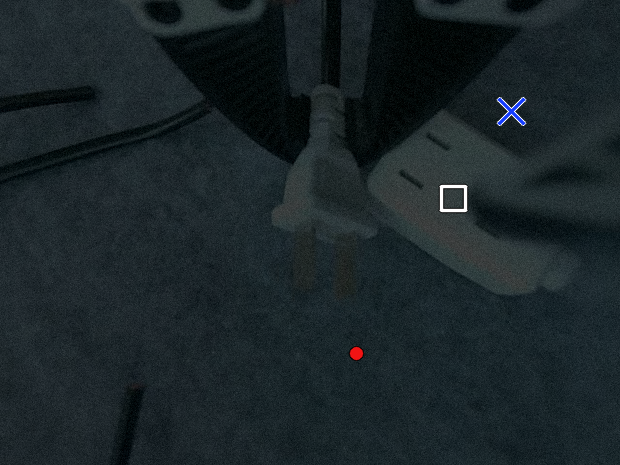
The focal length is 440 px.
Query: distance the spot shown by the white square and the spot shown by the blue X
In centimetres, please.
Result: 4.5
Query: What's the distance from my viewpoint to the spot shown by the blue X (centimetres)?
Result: 14.5
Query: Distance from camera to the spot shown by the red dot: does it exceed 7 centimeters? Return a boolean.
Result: True
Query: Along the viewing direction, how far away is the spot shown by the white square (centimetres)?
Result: 12.5
